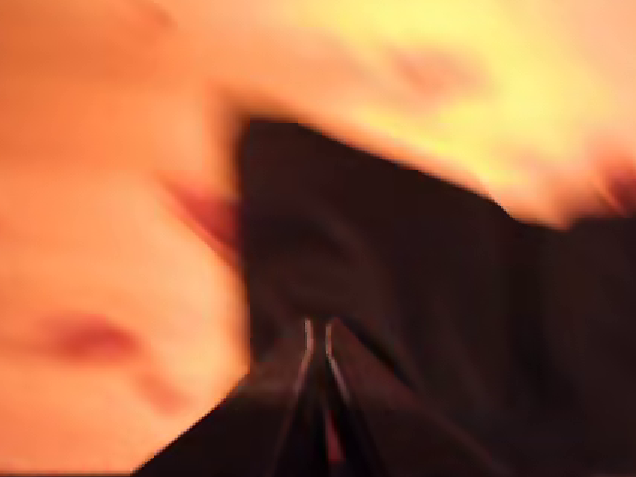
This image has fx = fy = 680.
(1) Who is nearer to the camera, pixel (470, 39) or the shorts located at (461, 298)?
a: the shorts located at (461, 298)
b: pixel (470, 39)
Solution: a
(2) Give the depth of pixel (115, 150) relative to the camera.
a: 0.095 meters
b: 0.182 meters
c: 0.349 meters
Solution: c
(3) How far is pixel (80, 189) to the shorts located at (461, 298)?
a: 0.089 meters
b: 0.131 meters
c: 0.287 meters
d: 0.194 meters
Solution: d
